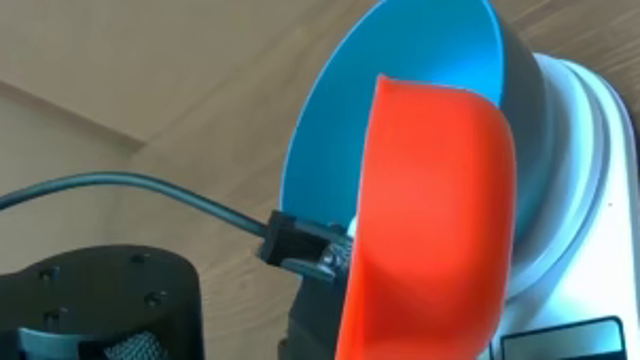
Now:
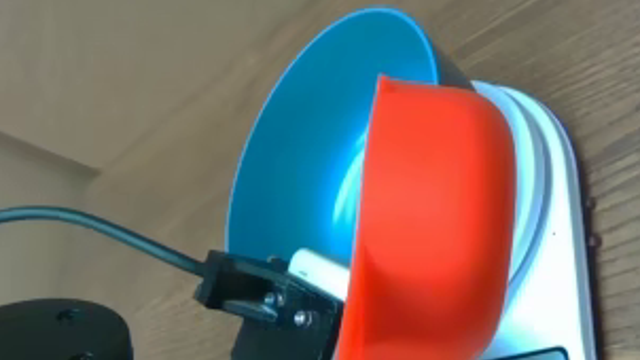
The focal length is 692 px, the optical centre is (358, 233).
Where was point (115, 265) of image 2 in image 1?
[159, 235]
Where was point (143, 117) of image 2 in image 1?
[189, 90]
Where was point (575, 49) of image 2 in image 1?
[635, 23]
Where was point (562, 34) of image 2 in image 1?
[622, 8]
